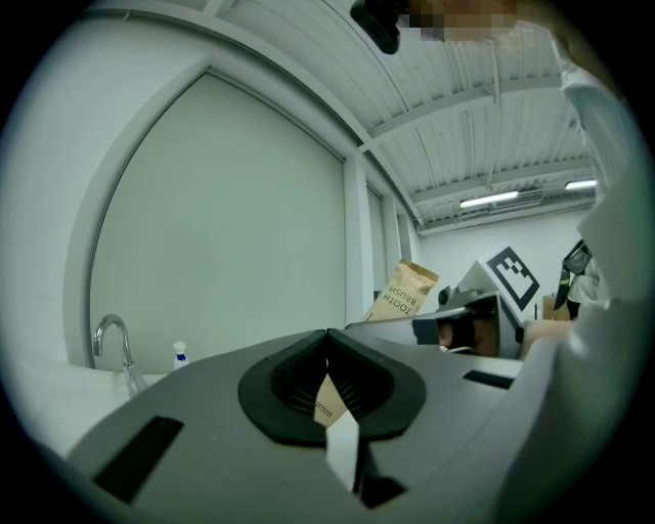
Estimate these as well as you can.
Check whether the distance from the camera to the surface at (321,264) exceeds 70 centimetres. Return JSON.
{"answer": true}
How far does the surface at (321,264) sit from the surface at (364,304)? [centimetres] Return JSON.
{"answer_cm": 46.0}
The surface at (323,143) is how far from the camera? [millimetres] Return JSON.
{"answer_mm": 1264}
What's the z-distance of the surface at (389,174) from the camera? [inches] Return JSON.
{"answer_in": 71.5}
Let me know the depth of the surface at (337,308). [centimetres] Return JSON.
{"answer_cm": 113.6}
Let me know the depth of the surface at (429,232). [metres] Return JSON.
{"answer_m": 3.255}
